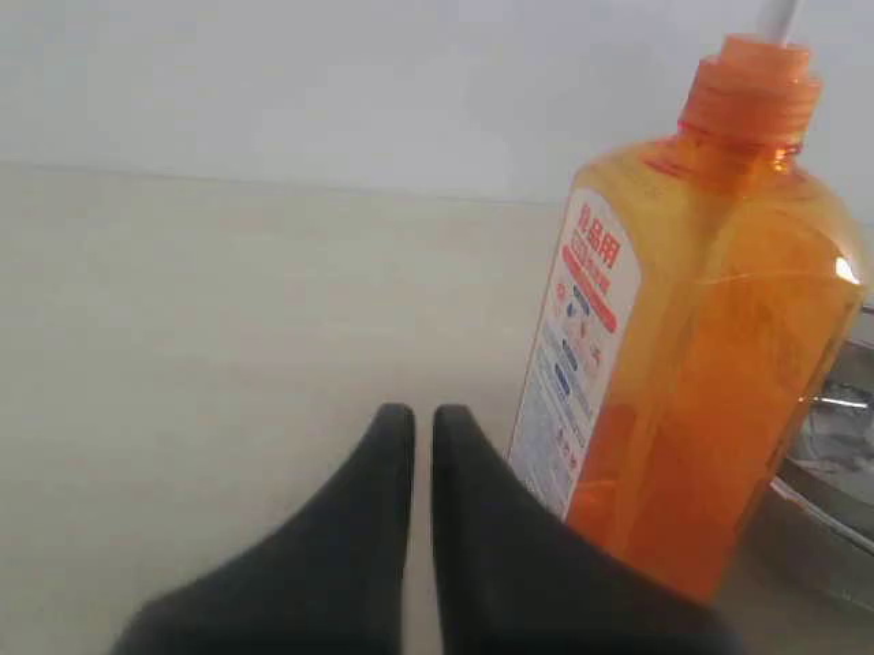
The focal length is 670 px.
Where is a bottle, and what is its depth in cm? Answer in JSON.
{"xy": [708, 287], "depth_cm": 18.9}
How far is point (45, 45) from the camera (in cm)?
60.7
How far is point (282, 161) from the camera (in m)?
0.67
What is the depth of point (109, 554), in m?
0.31
